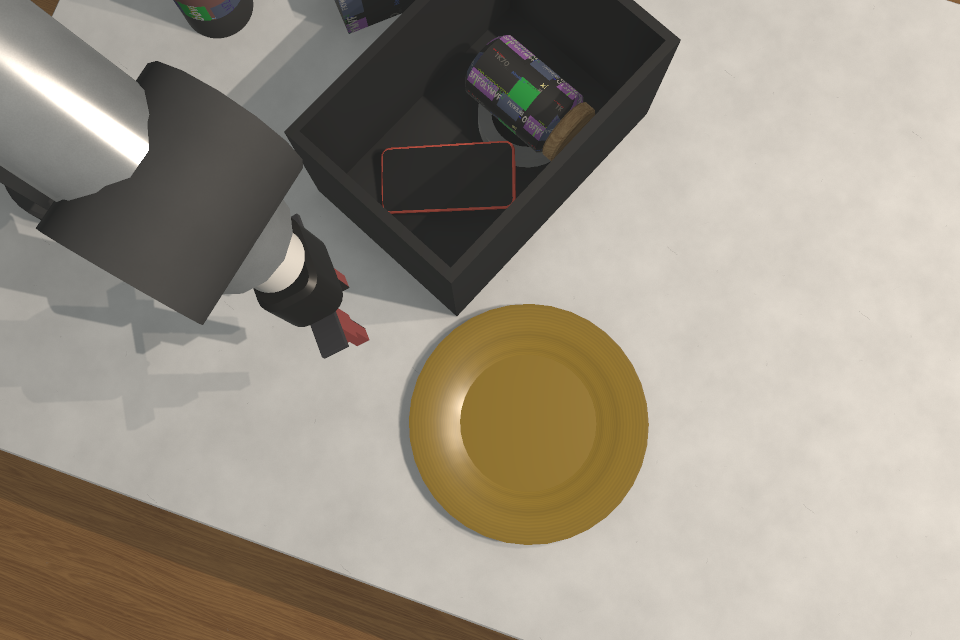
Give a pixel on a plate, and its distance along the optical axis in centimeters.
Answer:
(528, 424), 91.3 centimeters

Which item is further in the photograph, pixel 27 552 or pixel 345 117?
pixel 27 552

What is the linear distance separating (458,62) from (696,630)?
635 millimetres

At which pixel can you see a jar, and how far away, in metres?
(527, 96), 0.871 metres

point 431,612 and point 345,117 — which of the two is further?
point 431,612

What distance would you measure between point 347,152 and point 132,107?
0.445 metres

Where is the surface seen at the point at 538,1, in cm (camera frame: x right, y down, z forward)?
(6.0, -32.6, 92.6)

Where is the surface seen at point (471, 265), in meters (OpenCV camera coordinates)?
(-0.007, -0.047, 0.783)

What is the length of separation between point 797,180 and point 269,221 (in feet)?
2.042

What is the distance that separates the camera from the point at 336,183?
80.4 cm

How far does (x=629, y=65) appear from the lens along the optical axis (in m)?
0.890

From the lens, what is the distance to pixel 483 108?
3.097ft

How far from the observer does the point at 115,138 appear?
18.52 inches

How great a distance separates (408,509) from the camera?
35.58 inches

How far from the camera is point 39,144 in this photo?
1.503 ft

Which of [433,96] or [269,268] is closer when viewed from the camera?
[269,268]

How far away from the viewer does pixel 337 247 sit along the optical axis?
0.948 metres

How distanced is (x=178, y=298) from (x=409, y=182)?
1.550ft

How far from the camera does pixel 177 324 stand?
935mm
